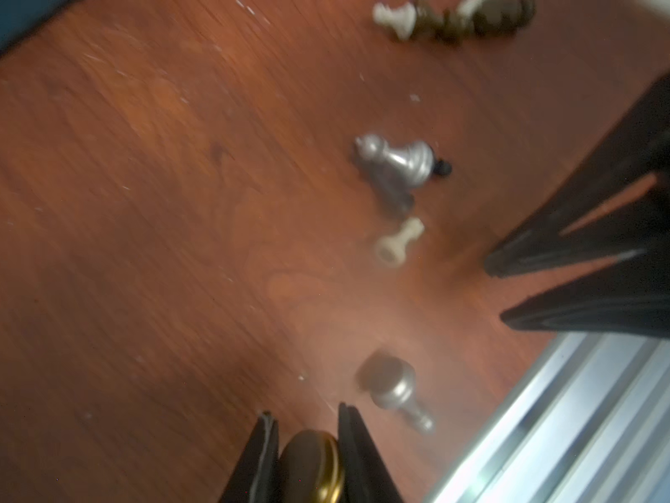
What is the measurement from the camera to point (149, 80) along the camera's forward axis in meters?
0.157

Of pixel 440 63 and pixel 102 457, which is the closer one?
pixel 102 457

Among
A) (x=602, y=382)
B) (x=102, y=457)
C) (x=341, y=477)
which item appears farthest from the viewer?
(x=602, y=382)

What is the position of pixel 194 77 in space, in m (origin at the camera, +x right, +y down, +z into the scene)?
(-0.085, -0.098, 0.163)

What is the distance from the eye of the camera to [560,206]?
11.1 centimetres

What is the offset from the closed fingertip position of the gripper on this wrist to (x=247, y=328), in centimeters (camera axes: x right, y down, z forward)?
(-4.0, -1.2, 5.6)

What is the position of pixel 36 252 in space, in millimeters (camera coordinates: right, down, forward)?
(-159, 0, 135)

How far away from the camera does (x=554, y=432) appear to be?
173mm

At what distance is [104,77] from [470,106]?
22.7 cm

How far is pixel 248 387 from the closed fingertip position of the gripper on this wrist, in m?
0.066

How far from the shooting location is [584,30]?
22.5 centimetres

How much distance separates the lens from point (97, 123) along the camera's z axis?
0.489 feet

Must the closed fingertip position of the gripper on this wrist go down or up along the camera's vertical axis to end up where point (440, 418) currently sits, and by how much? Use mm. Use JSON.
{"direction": "down", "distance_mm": 36}

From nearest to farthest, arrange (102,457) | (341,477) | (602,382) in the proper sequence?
(341,477), (102,457), (602,382)

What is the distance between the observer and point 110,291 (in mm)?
140

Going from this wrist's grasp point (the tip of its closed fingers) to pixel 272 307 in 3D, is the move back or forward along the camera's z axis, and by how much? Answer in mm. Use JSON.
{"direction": "forward", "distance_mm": 60}

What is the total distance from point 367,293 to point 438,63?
15.2 cm

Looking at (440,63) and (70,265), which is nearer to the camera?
(70,265)

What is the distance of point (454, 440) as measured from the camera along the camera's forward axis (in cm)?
16.2

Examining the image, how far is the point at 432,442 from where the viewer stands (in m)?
0.160

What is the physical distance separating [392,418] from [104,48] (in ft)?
0.853

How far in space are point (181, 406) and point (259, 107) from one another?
0.163 meters

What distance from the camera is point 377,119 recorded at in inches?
7.13

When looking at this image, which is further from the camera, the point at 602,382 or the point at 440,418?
the point at 602,382

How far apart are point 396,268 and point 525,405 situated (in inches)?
4.13

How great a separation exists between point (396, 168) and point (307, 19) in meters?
0.112

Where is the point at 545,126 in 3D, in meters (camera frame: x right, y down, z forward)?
(0.142, -0.080, 0.206)
